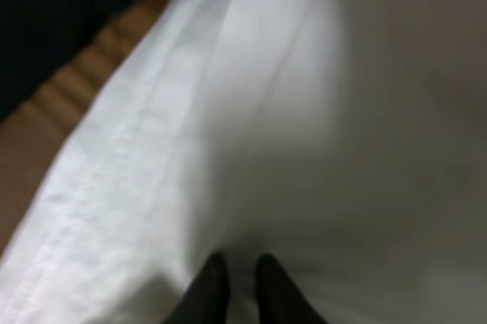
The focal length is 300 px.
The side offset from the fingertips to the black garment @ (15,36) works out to 6.9 centimeters left.
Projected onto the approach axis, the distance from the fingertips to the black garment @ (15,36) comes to 2.7 centimeters.
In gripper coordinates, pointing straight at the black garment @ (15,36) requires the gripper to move up.
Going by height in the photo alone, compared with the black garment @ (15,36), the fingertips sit lower.
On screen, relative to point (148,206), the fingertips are lower.
